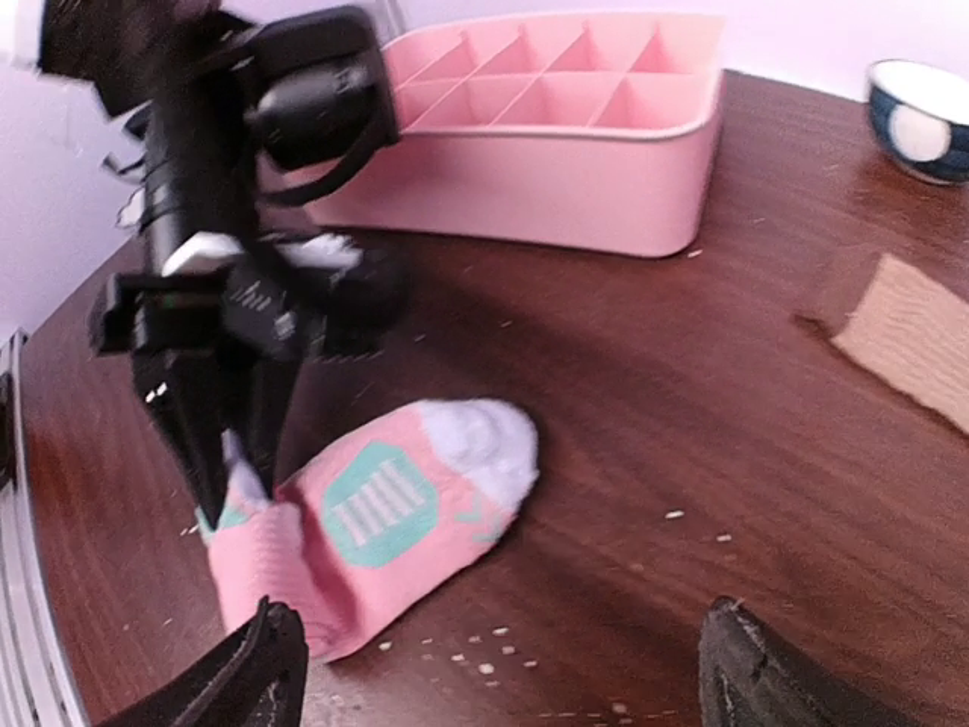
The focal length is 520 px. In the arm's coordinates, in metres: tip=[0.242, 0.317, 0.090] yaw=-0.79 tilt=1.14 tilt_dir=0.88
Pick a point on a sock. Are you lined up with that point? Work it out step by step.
Sock: pixel (409, 499)
Going straight down, the gripper lands at: (554, 673)
Error right in the picture ≈ -0.051 m
Error up in the picture ≈ 0.067 m
Picture right, in the arm's axes = (cos(yaw), sin(yaw)) = (cos(-0.79), sin(-0.79)) = (0.704, -0.710)
Picture up, in the arm's axes = (-sin(yaw), cos(yaw)) = (0.710, 0.704)
Move = error right × picture right + error up × picture up = -0.051 × (0.704, -0.710) + 0.067 × (0.710, 0.704) = (0.012, 0.083) m
Target = tip + move = (0.242, 0.317) + (0.012, 0.083) = (0.254, 0.400) m
Length of the move = √(0.012² + 0.083²) = 0.084 m
Lined up (within 0.02 m)? 0.084 ≥ 0.02, so no
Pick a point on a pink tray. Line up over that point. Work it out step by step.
Pink tray: pixel (560, 129)
Going straight down, the gripper lands at: (554, 673)
Error right in the picture ≈ 0.033 m
Error up in the picture ≈ 0.202 m
Picture right, in the arm's axes = (cos(yaw), sin(yaw)) = (cos(-0.79), sin(-0.79)) = (0.704, -0.710)
Picture up, in the arm's axes = (-sin(yaw), cos(yaw)) = (0.710, 0.704)
Move = error right × picture right + error up × picture up = 0.033 × (0.704, -0.710) + 0.202 × (0.710, 0.704) = (0.167, 0.119) m
Target = tip + move = (0.242, 0.317) + (0.167, 0.119) = (0.409, 0.436) m
Length of the move = √(0.167² + 0.119²) = 0.205 m
Lined up before the move (within 0.02 m)? 0.205 ≥ 0.02, so no
